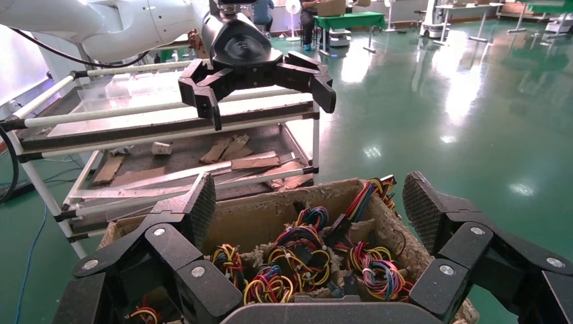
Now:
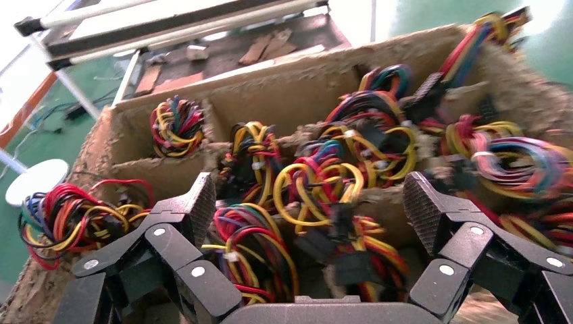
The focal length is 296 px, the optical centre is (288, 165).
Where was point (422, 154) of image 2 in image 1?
[334, 268]
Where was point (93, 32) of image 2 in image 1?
[71, 132]
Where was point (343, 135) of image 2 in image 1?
[285, 255]
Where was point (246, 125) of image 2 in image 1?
[222, 247]
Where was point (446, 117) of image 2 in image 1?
[350, 241]
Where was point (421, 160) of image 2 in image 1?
[333, 272]
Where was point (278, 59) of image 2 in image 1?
[235, 162]
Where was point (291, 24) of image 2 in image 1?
[249, 131]
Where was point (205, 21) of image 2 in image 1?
[177, 131]
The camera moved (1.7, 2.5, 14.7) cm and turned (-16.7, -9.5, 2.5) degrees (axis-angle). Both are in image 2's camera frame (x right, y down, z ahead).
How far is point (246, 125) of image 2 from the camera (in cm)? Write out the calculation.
Match in image 1: (222, 247)
Lens distortion: small
With the camera's turn undone = (222, 247) rotated by (16.7, 9.5, -2.5) degrees = (275, 159)
Shift in y = 159 - 125 = 34 px
Pixels from centre = 159 - 165 = -6 px
Depth = (focal length × move down - pixels from centre × move ahead) / shift = (296 × 2.5 - (-6) × 14.7) / 34 = (740 - (-88.2)) / 34 = 828.2 / 34 = 24.4 cm
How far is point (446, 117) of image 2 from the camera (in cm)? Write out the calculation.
Match in image 1: (350, 241)
Lens distortion: small
With the camera's turn undone = (350, 241) rotated by (16.7, 9.5, -2.5) degrees = (403, 151)
Shift in x = 403 - 446 = -43 px
Pixels from centre = 403 - 288 = 115 px
Depth = (focal length × move right - pixels from centre × move ahead) / shift = (296 × 1.7 - 115 × 14.7) / (-43) = (503.2 - 1690.5) / (-43) = -1187.3 / (-43) = 27.6 cm
